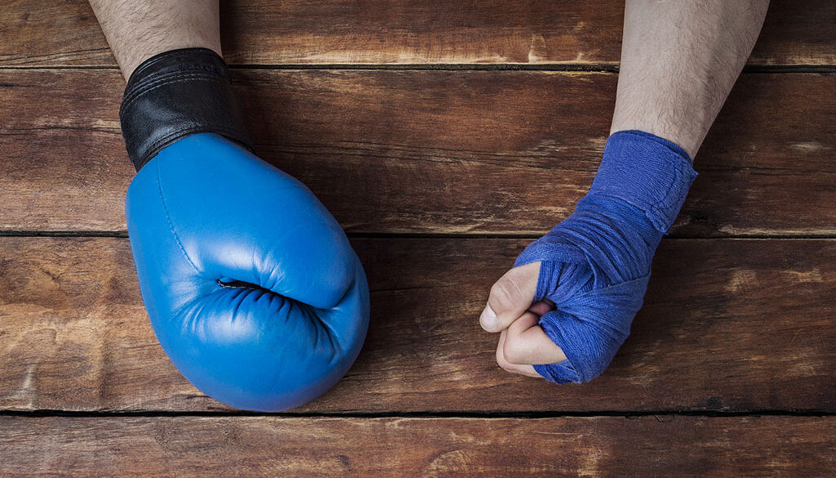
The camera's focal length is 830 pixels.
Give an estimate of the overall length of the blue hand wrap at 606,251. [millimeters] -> Approx. 200 mm.
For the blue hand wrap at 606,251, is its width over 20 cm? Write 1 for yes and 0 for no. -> 0
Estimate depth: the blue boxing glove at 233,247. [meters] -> Approx. 0.569 m.
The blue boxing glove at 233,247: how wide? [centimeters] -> Approx. 14.1 cm.
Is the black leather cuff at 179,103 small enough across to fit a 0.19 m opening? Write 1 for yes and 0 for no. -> 1
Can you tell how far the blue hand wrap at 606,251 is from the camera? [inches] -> Approx. 24.7 in.
